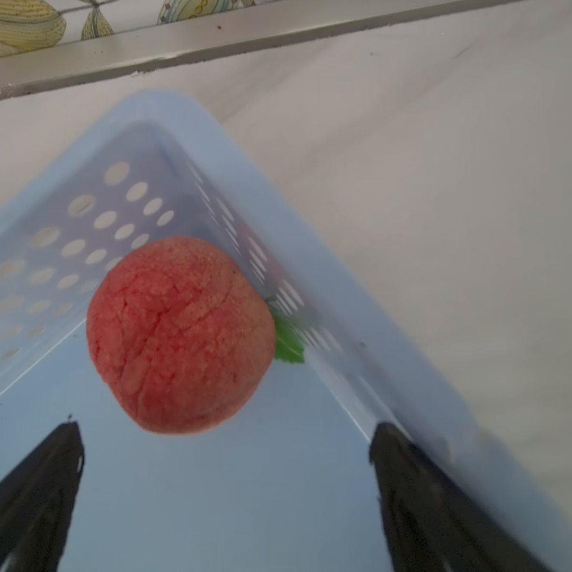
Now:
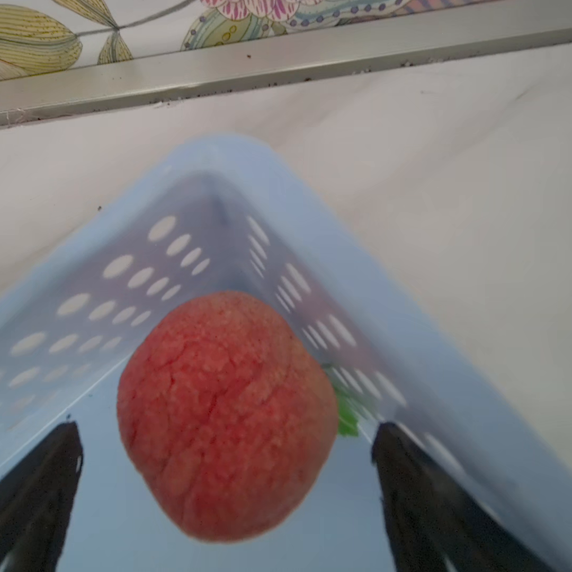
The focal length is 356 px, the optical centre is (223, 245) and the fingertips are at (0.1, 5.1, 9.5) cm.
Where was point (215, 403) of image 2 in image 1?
[159, 319]
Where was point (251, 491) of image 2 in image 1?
[188, 387]
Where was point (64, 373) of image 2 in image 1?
[48, 308]
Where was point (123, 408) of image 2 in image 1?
[89, 329]
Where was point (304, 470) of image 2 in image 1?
[237, 374]
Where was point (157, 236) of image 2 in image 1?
[114, 181]
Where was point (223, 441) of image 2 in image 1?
[166, 349]
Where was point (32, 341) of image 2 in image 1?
[12, 269]
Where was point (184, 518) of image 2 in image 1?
[138, 412]
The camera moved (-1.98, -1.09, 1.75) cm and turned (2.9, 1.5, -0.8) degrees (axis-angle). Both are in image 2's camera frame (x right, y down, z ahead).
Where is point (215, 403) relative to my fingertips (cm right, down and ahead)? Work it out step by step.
Same point in image 1: (159, 319)
Lens distortion: small
With the camera's turn undone = (159, 319) rotated by (-2.9, -1.5, 0.8) degrees = (147, 337)
Shift in x = 147 - 215 = -68 px
Pixels from centre = 147 - 223 = -76 px
Depth = (focal length × move right - pixels from centre × move ahead) / shift = (356 × (-1.98) - (-76) × 1.75) / (-68) = (-704.88 - (-133)) / (-68) = -571.88 / (-68) = 8.4 cm
Right of the camera ≈ -0.2 cm
Down from the camera ≈ 3.5 cm
Offset = (right, down, depth) - fingertips = (-0.2, 3.5, 8.4) - (0.1, 5.1, 9.5) = (-0.3, -1.6, -1.1) cm
Between the fingers? no
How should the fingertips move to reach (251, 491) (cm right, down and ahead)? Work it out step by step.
Same point in image 1: (188, 387)
Lens distortion: small
With the camera's turn undone = (188, 387) rotated by (-2.9, -1.5, 0.8) degrees = (176, 408)
Shift in y = 408 - 491 = -83 px
Pixels from centre = 408 - 245 = 163 px
Depth = (focal length × move down - pixels from centre × move ahead) / shift = (356 × (-1.09) - 163 × 1.75) / (-83) = (-388.04 - 285.25) / (-83) = -673.29 / (-83) = 8.1 cm
Right of the camera ≈ 0.6 cm
Down from the camera ≈ 5.2 cm
Offset = (right, down, depth) - fingertips = (0.6, 5.2, 8.1) - (0.1, 5.1, 9.5) = (0.5, 0.1, -1.4) cm
Between the fingers? yes
